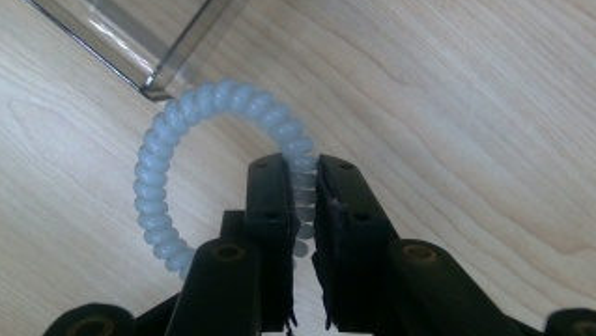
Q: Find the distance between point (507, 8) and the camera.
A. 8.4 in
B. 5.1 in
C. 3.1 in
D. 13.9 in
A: A. 8.4 in
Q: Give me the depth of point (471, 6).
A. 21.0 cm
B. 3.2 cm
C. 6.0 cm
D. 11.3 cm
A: A. 21.0 cm
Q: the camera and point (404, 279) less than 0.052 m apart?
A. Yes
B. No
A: B. No
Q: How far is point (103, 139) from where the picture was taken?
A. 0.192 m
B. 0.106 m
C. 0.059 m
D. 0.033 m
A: A. 0.192 m
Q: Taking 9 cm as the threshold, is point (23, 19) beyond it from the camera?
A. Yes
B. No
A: A. Yes
